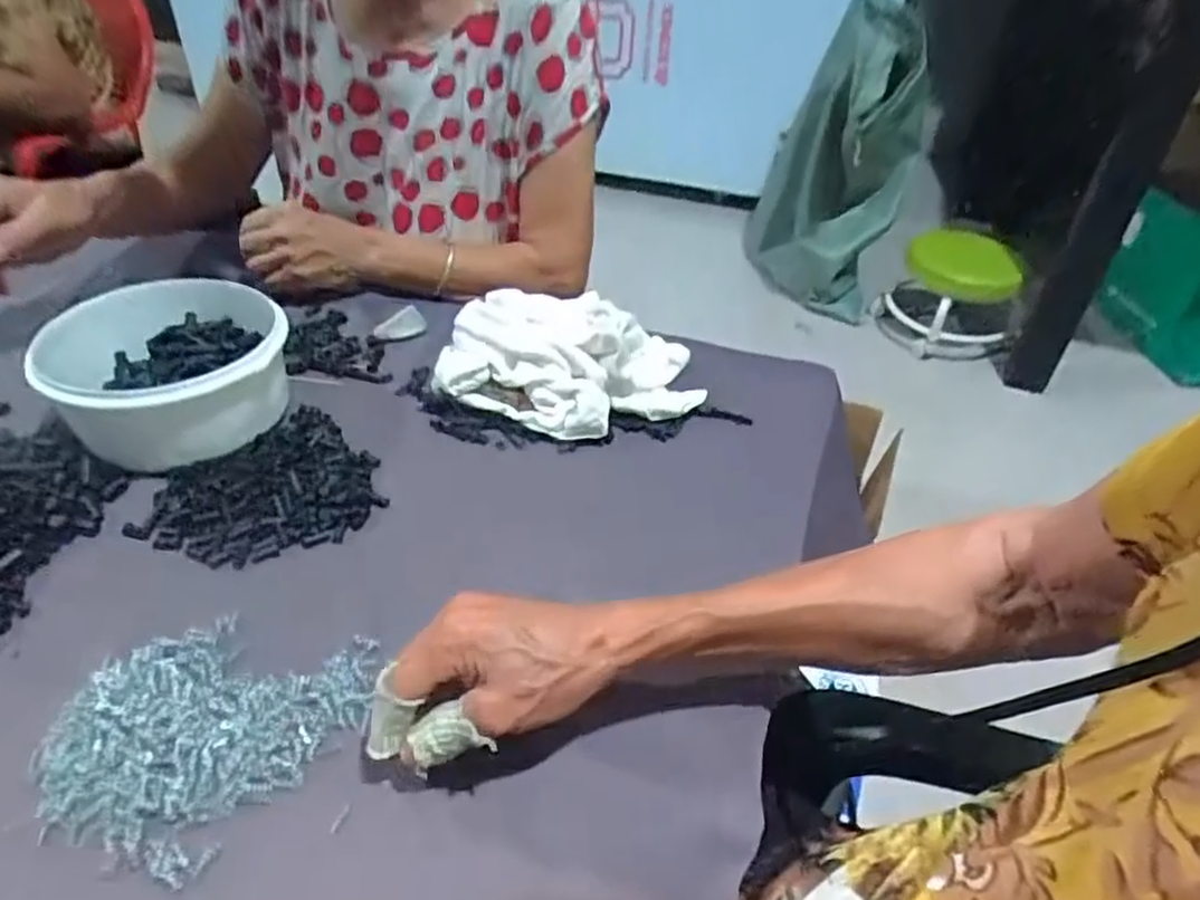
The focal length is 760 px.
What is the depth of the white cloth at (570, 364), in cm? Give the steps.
Edges: (458, 312), (702, 405)
True size ≈ 20.8 cm
Size in pixels = √((702 − 458)² + (405 − 312)²) = 261 px
Depth = focal length × true size ÷ size in pixels = 760 × 20.8 ÷ 261 = 60.6 cm
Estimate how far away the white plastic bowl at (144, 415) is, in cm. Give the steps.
Edges: (24, 375), (288, 375)
True size ≈ 19.2 cm
Size in pixels = 288 − 24 = 264 px
Depth = focal length × true size ÷ size in pixels = 760 × 19.2 ÷ 264 = 55.3 cm
